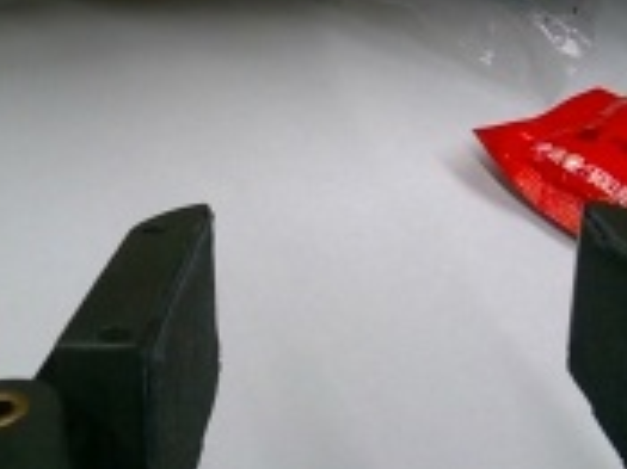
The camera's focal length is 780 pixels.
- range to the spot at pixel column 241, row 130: 26.4 cm
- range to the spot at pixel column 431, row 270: 22.7 cm
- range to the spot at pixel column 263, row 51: 29.3 cm
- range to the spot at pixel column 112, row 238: 23.3 cm
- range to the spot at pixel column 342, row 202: 24.3 cm
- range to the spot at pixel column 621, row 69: 29.0 cm
